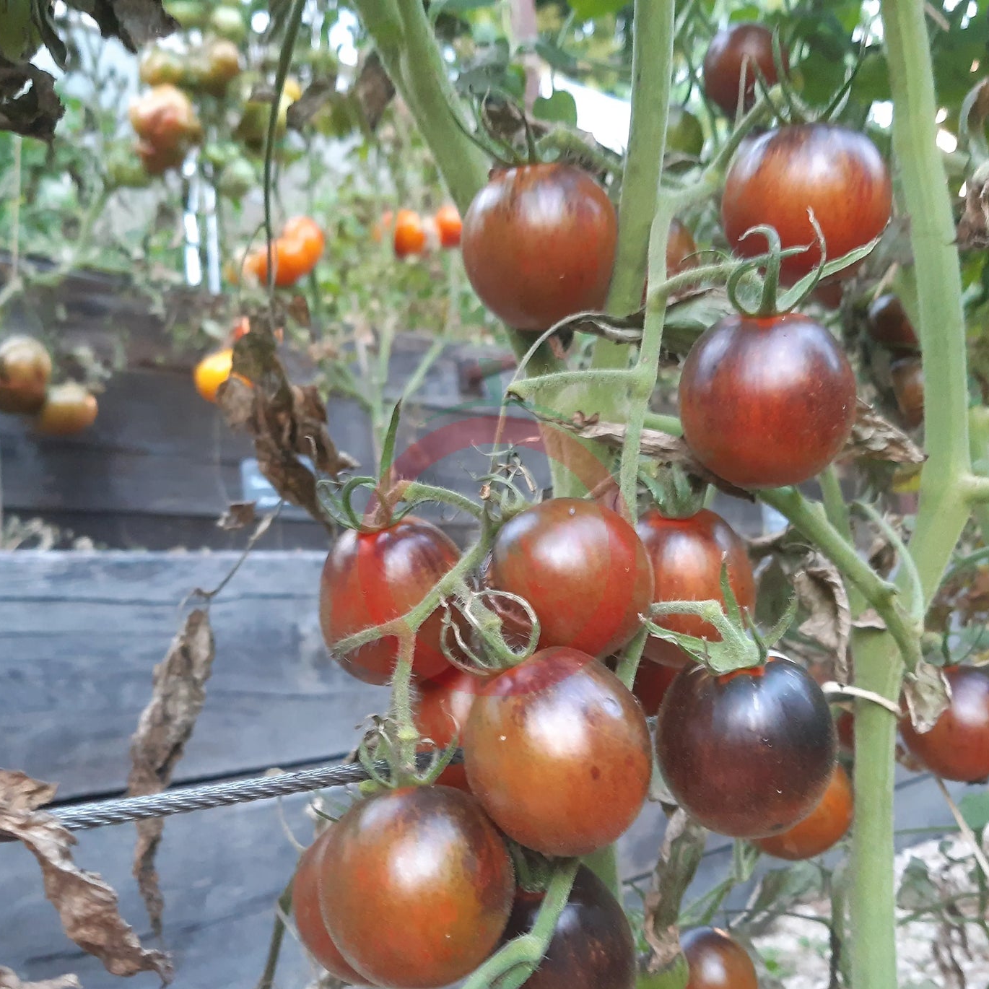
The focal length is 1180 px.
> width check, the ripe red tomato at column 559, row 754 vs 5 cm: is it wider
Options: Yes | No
No
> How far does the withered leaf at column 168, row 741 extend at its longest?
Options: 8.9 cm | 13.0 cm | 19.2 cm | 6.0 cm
8.9 cm
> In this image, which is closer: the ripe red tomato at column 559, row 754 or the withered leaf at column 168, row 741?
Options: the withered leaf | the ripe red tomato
the ripe red tomato
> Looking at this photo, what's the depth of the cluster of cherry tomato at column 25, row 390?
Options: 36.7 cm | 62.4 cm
62.4 cm
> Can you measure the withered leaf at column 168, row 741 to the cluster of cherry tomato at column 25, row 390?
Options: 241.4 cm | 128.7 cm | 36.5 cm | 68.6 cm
36.5 cm
